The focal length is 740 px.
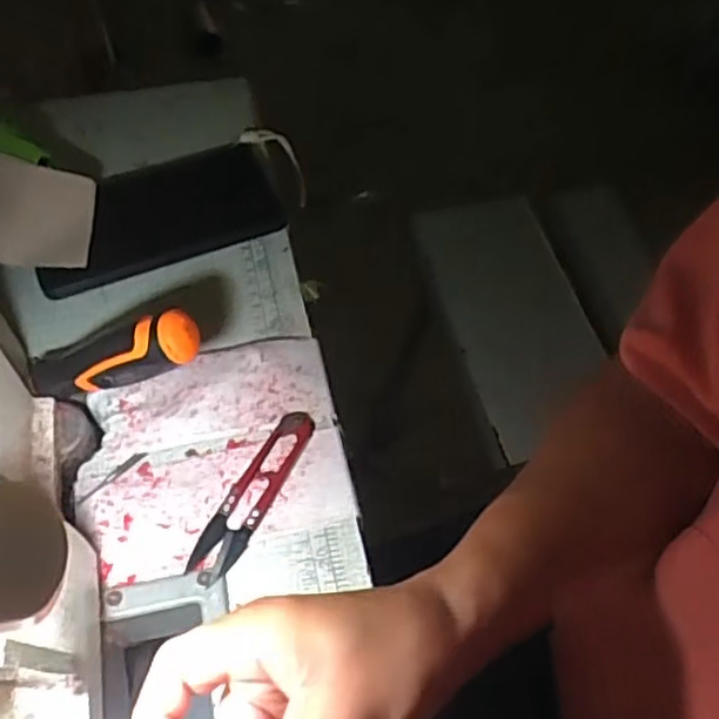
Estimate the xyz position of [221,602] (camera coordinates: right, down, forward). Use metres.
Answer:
(-0.069, 0.122, 0.373)

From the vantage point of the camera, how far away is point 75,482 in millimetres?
404

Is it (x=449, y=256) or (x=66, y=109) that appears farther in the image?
(x=449, y=256)

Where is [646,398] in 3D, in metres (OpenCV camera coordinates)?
(0.131, 0.018, 0.338)

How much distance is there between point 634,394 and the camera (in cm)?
34.1

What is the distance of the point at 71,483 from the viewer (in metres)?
0.412

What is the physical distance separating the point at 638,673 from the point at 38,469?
0.323 metres

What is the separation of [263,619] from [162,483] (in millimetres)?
163

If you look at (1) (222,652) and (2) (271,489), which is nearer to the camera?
(1) (222,652)

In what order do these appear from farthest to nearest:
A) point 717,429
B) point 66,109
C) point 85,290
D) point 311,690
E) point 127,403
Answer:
point 66,109
point 85,290
point 127,403
point 717,429
point 311,690

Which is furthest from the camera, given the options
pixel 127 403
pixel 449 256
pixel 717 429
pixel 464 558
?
pixel 449 256

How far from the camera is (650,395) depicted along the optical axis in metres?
0.338

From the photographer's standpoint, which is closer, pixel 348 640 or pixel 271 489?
pixel 348 640

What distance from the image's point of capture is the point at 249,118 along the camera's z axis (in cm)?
55.8

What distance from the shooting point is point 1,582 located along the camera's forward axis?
161 mm

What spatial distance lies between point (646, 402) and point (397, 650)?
16.6cm

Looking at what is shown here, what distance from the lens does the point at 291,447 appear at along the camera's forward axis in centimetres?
42.0

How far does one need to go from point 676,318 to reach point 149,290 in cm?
31.2

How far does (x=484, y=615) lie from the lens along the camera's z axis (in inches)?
10.82

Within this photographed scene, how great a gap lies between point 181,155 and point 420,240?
345 millimetres

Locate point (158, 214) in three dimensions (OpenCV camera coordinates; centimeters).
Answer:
(-14.1, -10.2, 52.2)

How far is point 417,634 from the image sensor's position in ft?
0.843

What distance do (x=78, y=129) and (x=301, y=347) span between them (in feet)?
0.803
